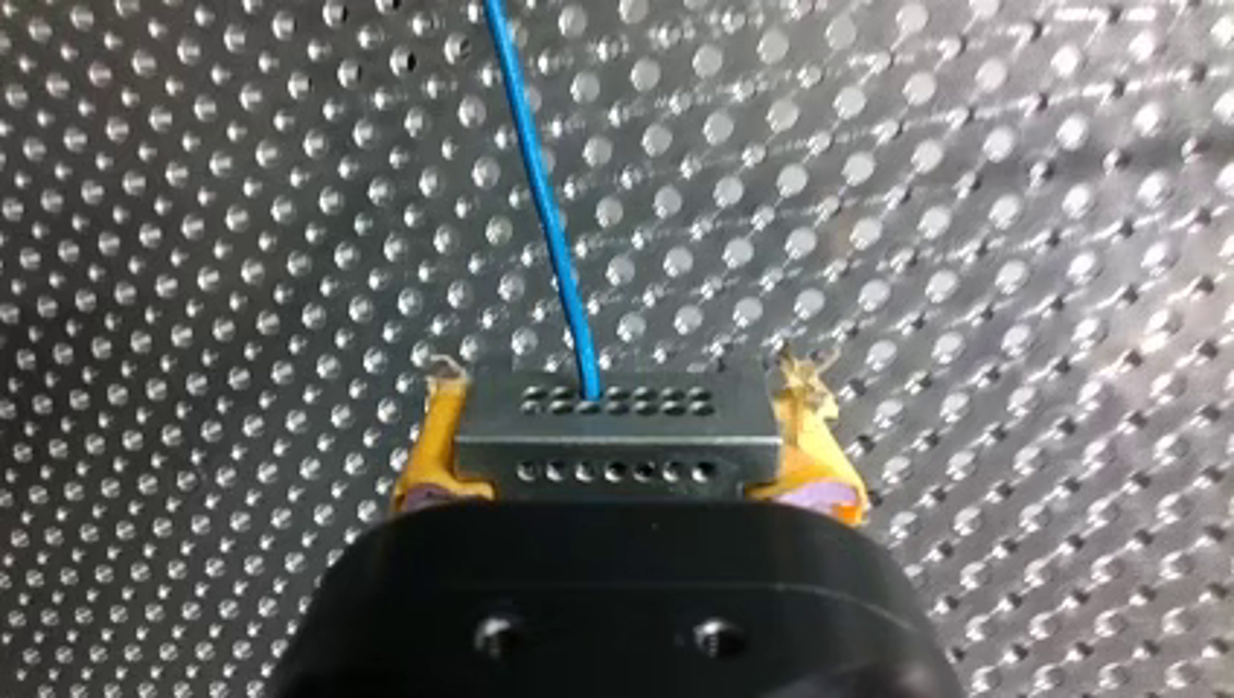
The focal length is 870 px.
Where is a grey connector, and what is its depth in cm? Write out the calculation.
Pixel: (612, 452)
Opposite edges: (452, 443), (775, 425)
Apparent size = sqrt((775 - 452)**2 + (443 - 425)**2) = 324 px
True size ~ 4.3 cm
Depth = focal length * true size / apparent size = 870 * 4.3 / 324 = 11.5 cm
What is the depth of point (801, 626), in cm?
7.3
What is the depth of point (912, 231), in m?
0.269
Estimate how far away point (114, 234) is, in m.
0.340
